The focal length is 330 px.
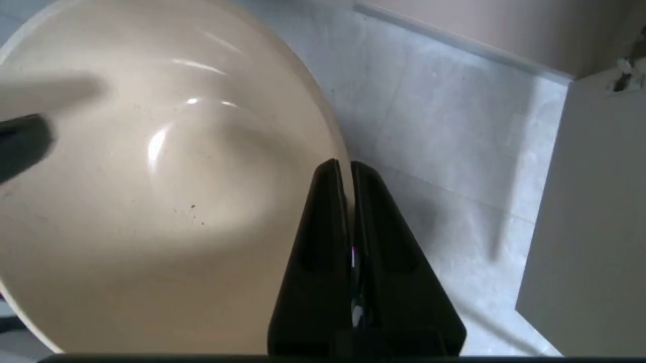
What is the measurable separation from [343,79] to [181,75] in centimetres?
56.2

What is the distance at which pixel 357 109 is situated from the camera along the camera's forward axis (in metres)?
0.675

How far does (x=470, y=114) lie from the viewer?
2.143 feet

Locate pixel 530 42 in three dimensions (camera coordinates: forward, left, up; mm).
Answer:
(520, -330, 218)

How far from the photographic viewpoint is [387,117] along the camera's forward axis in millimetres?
671

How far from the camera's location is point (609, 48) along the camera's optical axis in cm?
48.0

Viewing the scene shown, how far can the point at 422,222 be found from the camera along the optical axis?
26.81 inches

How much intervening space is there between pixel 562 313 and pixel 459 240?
0.234m

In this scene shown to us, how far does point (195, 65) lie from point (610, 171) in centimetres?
50.2

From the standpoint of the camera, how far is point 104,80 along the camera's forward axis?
145 mm

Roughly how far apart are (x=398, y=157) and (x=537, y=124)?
0.272 metres

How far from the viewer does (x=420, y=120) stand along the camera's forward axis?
66.5 cm

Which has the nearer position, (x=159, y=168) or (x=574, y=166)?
(x=159, y=168)

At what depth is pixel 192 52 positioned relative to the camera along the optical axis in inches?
5.50

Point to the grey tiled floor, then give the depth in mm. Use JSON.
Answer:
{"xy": [453, 131], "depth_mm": 660}

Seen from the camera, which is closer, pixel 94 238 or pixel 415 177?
pixel 94 238

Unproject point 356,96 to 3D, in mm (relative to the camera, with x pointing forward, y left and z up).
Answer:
(673, -73, 172)
